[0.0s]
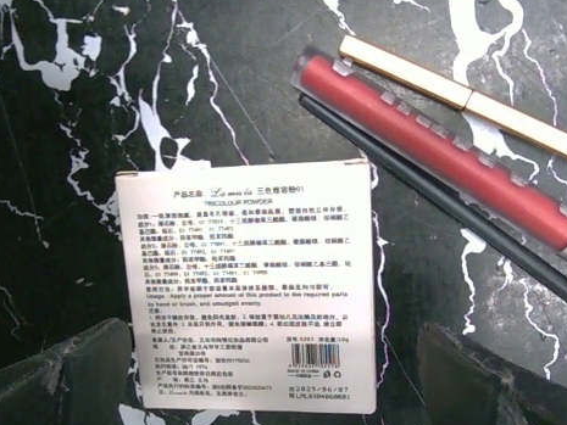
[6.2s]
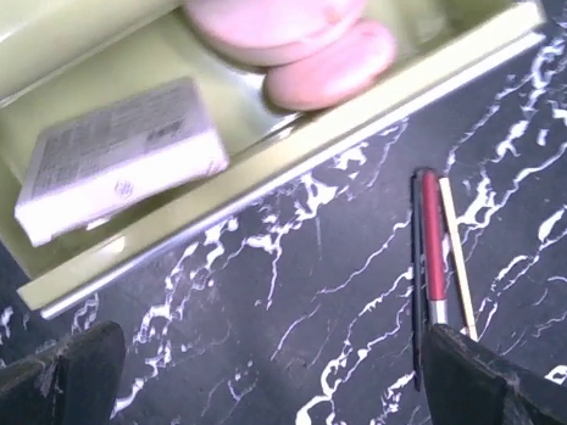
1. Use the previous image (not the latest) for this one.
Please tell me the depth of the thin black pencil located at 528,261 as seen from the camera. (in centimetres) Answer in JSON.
{"estimate_cm": 16.0}
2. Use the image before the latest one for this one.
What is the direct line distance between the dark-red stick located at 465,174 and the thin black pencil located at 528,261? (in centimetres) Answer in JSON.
{"estimate_cm": 3.4}
